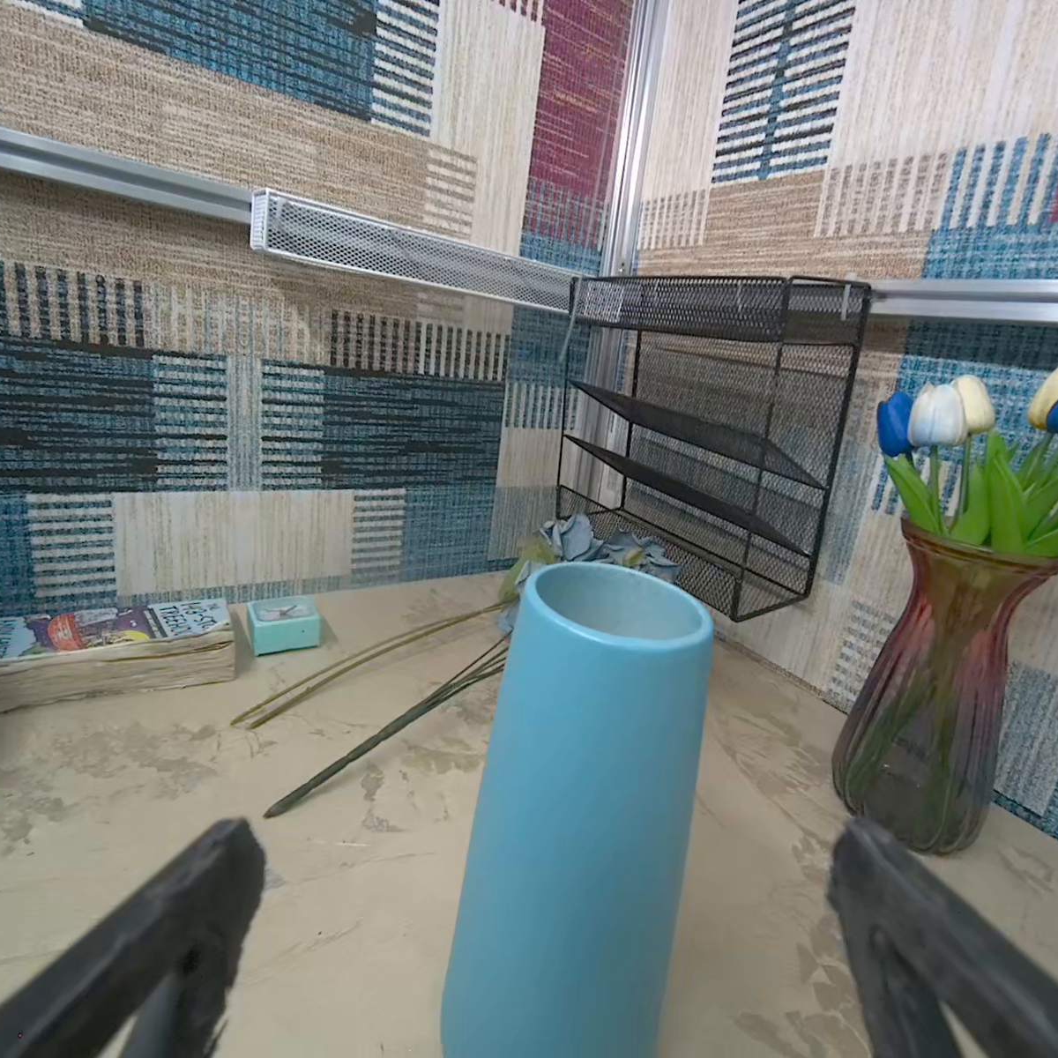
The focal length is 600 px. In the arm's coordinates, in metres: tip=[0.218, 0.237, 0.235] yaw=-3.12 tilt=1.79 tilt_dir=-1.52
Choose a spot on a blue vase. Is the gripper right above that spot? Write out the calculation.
Blue vase: at (587, 778)
Going straight down, the gripper lands: below the image
Gap right in the image ≈ 0.024 m
Gap up in the image ≈ 0.097 m
Image right, in the arm's axes = (cos(yaw), sin(yaw)) = (cos(-3.12), sin(-3.12)) = (-1.000, -0.022)
Image up, in the arm's axes = (-sin(yaw), cos(yaw)) = (0.022, -1.000)
Move = gap right × image right + gap up × image up = 0.024 × (-1.000, -0.022) + 0.097 × (0.022, -1.000) = (-0.022, -0.098) m
Goal = tip + move = (0.218, 0.237) + (-0.022, -0.098) = (0.196, 0.139) m
Length of the move = √((-0.022)² + (-0.098)²) = 0.100 m
Lined up (within 0.02 m)? 0.100 ≥ 0.02, so no
